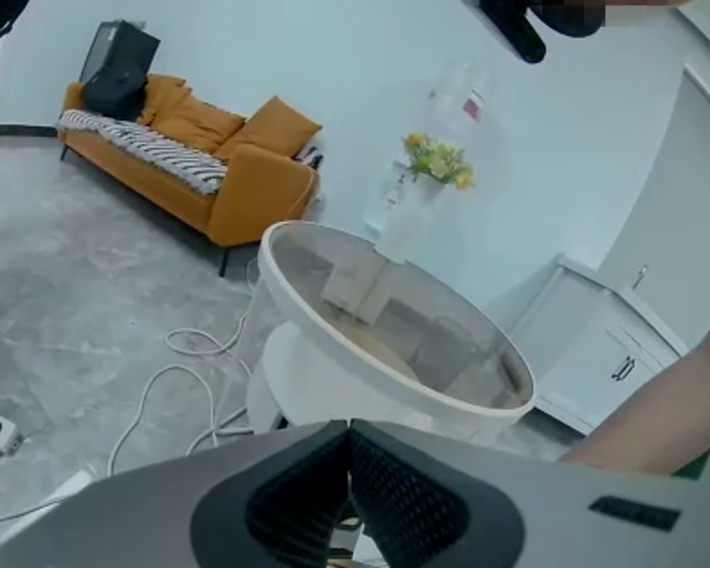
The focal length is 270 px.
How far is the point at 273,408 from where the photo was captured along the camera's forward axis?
478 mm

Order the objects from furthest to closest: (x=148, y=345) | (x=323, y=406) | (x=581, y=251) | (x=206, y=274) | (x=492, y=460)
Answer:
1. (x=581, y=251)
2. (x=206, y=274)
3. (x=148, y=345)
4. (x=323, y=406)
5. (x=492, y=460)

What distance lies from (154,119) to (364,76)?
1356mm

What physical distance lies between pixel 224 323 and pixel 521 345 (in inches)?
55.51

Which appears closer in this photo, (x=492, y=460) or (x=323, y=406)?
(x=492, y=460)

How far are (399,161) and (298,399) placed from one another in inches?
38.09

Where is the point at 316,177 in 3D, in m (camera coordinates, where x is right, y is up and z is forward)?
(-0.205, 0.571, 1.393)

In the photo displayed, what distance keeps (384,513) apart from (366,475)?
0.050 feet

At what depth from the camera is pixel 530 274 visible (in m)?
1.342

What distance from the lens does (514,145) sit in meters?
1.186

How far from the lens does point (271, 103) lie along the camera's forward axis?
4.355ft

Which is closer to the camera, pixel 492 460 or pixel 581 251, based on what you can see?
pixel 492 460

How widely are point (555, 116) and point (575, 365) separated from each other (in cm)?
121.3

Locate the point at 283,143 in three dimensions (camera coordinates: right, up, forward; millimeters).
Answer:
(-363, 726, 1284)

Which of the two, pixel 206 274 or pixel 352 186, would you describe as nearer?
pixel 206 274

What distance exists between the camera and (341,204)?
1476 millimetres

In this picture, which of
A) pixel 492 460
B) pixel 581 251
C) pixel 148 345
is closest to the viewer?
pixel 492 460

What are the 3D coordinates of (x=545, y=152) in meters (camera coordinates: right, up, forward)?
(0.973, 0.670, 1.156)

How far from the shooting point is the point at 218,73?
1402mm

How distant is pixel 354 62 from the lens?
48.69 inches

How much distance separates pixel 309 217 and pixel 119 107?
1375 millimetres

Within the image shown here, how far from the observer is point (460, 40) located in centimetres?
108.7

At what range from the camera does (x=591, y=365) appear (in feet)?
3.110
